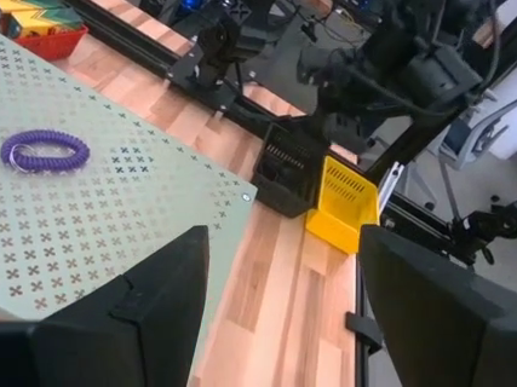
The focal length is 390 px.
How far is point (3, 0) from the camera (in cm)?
50.7
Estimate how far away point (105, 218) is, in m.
0.29
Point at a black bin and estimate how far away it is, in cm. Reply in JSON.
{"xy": [287, 169], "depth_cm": 69.8}
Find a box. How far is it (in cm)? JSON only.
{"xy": [45, 22], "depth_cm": 52.3}
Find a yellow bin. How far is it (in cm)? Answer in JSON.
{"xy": [329, 219], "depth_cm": 58.7}
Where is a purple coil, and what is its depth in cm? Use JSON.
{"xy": [34, 163], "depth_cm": 28.3}
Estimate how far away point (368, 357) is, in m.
0.51
